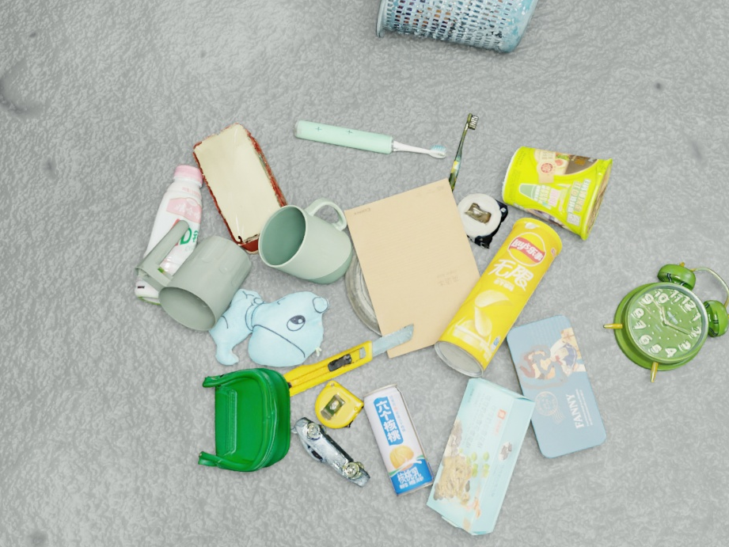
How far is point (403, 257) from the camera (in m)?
0.97
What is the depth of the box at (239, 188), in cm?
101.7
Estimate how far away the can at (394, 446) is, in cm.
93.3
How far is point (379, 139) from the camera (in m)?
1.03
